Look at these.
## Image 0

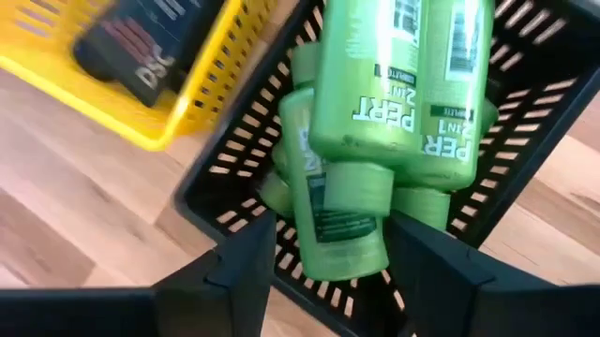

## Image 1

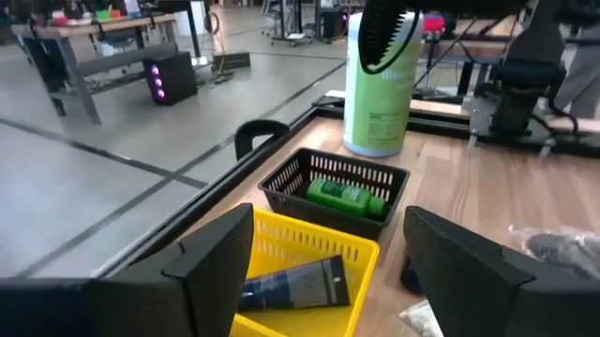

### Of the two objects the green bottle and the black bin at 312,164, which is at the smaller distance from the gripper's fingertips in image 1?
green bottle

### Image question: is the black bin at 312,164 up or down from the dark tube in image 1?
up

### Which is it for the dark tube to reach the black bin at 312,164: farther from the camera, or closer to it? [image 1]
farther

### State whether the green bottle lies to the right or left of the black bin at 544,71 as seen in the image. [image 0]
left

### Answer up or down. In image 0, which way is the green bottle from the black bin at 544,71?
down

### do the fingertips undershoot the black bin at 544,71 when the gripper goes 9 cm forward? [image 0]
nope

